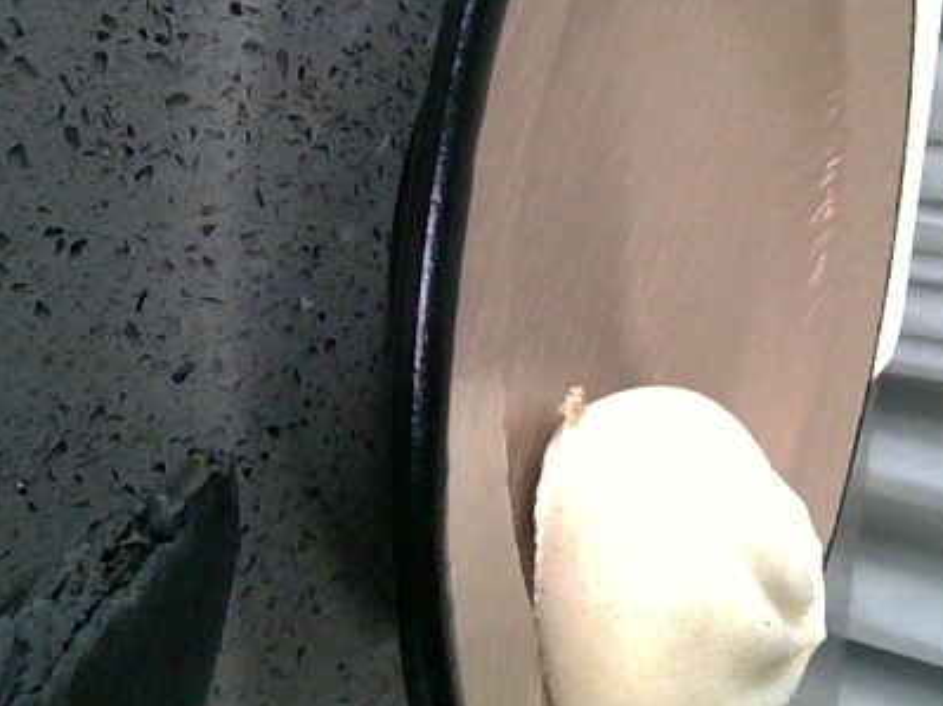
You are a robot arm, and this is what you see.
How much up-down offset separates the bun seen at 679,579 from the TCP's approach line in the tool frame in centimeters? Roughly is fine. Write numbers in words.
Three centimetres down.
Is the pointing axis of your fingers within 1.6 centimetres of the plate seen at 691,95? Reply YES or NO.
NO.
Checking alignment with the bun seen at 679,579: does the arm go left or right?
Right.
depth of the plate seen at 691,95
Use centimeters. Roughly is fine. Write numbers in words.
Twenty centimetres.
